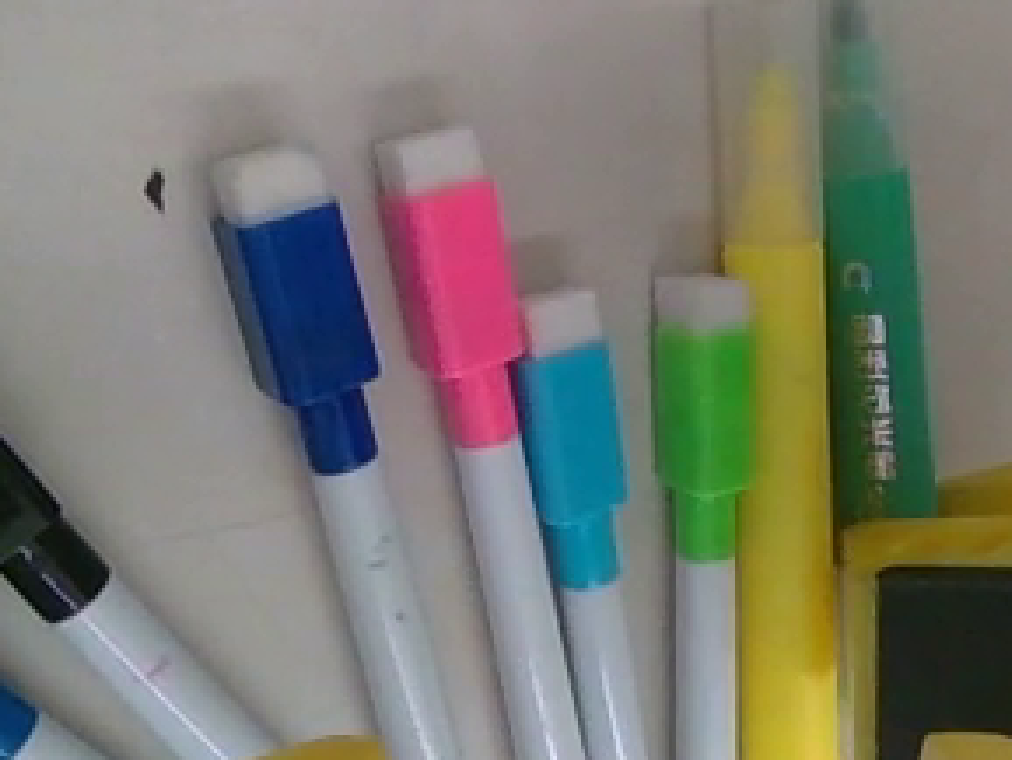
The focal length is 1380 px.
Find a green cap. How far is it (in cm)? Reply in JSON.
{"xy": [705, 313], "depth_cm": 19.7}
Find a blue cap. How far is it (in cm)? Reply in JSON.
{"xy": [565, 380], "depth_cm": 18.5}
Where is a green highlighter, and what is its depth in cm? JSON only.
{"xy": [877, 313], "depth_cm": 21.2}
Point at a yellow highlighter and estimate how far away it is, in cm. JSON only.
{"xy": [758, 47], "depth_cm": 20.8}
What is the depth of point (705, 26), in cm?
20.2
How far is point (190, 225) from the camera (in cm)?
16.5
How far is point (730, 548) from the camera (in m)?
0.206
